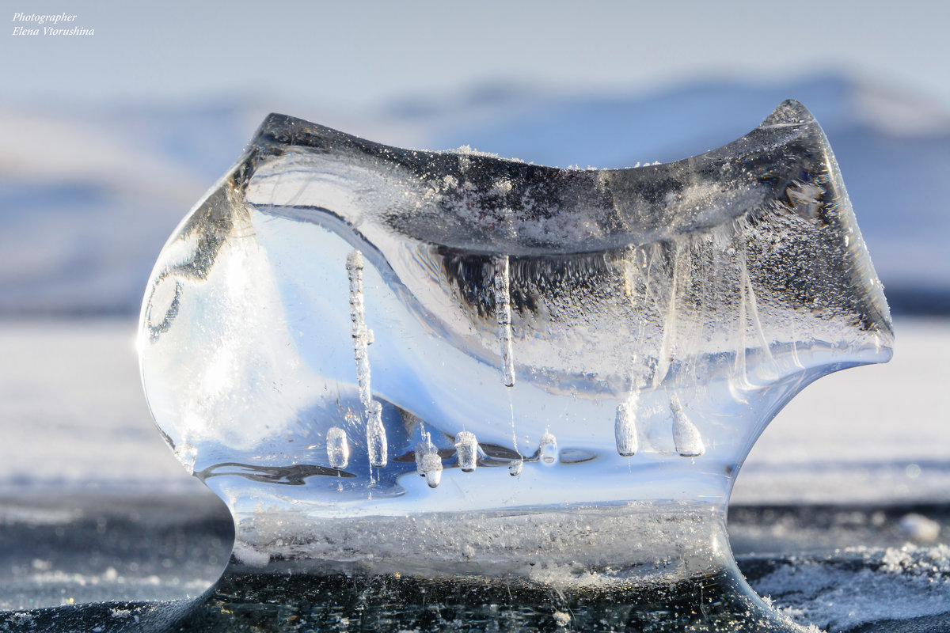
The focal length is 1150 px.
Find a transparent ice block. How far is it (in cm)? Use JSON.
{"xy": [499, 351], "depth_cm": 44.3}
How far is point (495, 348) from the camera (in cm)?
44.3
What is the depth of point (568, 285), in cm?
44.4
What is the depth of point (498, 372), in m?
0.443
